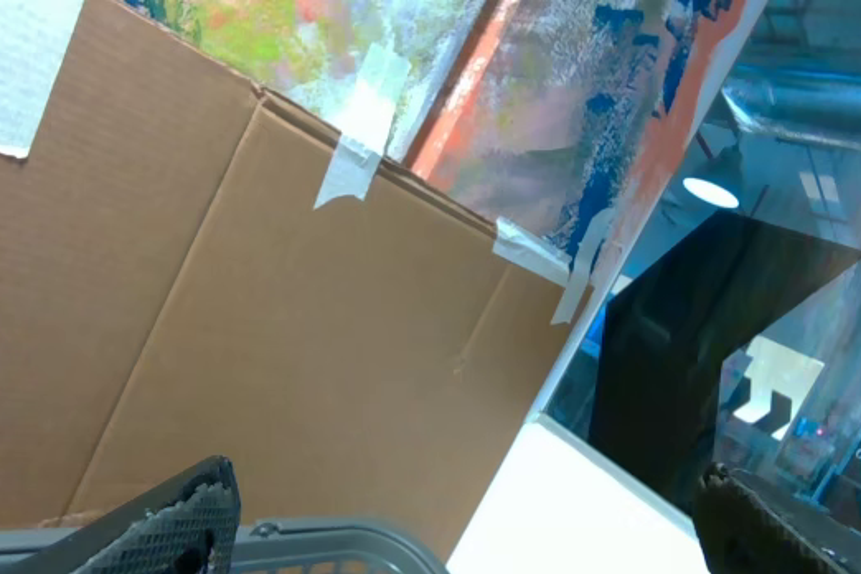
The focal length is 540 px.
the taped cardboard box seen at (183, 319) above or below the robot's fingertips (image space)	above
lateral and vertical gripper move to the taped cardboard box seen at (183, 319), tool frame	left 25 centimetres and down 15 centimetres
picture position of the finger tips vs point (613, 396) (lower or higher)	lower
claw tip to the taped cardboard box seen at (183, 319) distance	44 centimetres
